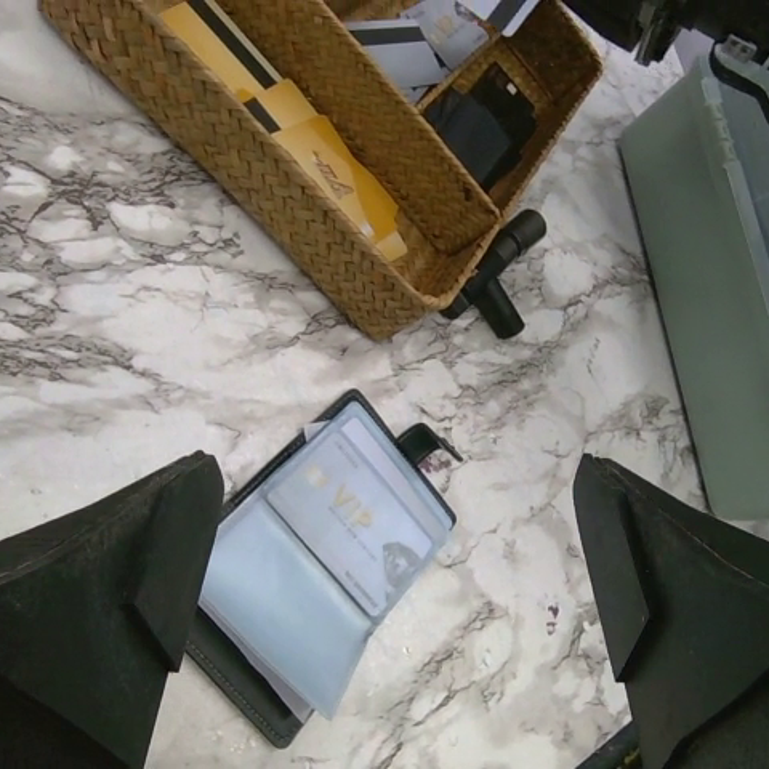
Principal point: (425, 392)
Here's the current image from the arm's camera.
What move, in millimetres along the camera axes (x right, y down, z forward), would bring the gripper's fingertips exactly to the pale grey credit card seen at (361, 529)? [-27, 54, 183]
